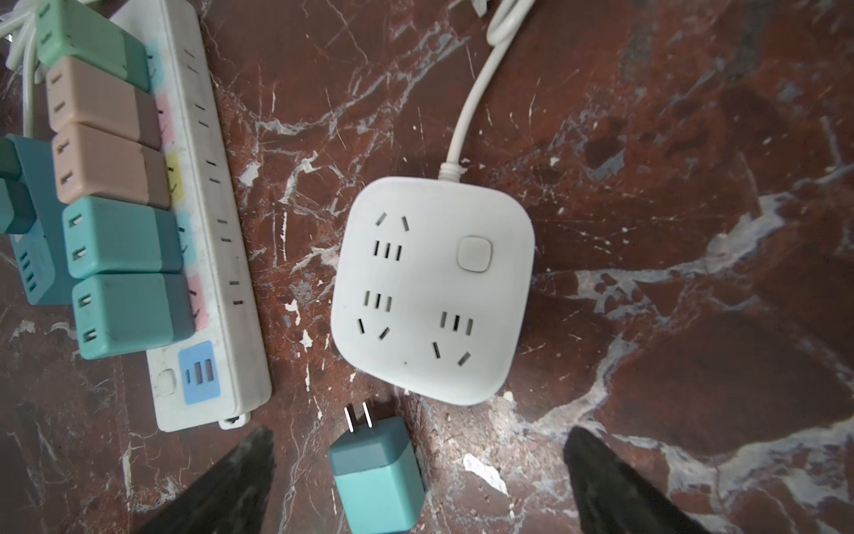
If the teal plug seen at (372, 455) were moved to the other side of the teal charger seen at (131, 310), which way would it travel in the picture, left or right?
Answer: left
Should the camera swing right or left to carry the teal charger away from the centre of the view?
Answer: right
